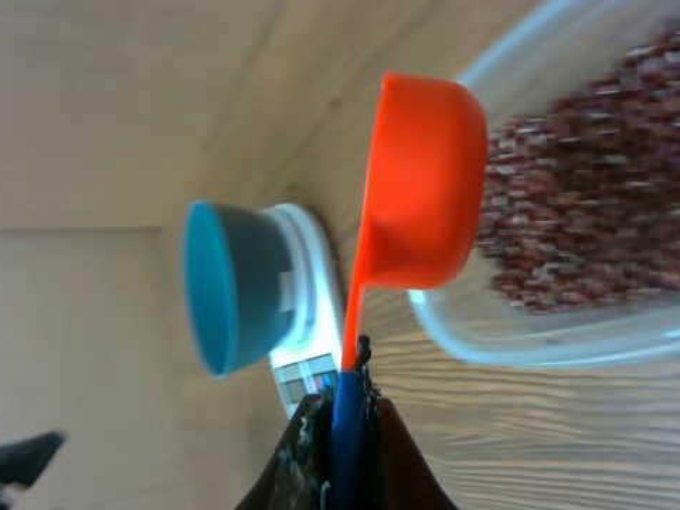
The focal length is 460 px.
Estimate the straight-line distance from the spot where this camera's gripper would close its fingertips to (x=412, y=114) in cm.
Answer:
7.6

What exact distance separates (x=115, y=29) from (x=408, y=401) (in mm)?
482

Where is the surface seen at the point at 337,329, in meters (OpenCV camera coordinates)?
(-0.001, 0.065, 0.402)

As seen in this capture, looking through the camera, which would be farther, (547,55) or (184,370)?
(184,370)

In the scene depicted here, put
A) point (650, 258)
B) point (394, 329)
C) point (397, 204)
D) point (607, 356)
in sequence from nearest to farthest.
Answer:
1. point (397, 204)
2. point (607, 356)
3. point (650, 258)
4. point (394, 329)

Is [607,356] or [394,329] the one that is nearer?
[607,356]

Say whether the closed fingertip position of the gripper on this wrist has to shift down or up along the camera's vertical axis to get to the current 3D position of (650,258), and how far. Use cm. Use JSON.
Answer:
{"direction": "up", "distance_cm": 3.3}

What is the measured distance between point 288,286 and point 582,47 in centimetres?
29.8

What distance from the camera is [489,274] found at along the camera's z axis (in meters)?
0.23

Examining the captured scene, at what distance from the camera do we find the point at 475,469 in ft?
0.97

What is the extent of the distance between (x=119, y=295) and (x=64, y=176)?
0.38 metres

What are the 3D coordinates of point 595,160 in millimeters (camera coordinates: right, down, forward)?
(105, -39, 182)

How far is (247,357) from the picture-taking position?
40.2 cm

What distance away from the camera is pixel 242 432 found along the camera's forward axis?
71.0 centimetres

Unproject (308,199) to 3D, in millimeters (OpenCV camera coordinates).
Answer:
(-32, -57, 469)

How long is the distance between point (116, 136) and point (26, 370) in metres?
0.60

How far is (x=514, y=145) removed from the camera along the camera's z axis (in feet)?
0.66

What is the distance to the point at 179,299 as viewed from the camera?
103.3cm

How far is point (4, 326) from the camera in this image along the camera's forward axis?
97.8cm

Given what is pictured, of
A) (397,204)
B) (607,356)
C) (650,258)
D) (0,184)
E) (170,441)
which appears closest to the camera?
(397,204)

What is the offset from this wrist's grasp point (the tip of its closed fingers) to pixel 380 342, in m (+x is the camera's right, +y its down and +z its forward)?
(0.029, 0.037, 0.284)

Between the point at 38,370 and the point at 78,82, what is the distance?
0.70 metres

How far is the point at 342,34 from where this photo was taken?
1.291ft

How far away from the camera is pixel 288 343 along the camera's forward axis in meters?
0.45

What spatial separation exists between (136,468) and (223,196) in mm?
728

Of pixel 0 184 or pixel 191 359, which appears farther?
pixel 191 359

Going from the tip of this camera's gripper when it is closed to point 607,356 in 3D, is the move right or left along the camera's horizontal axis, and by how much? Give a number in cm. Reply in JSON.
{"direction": "right", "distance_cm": 8.3}
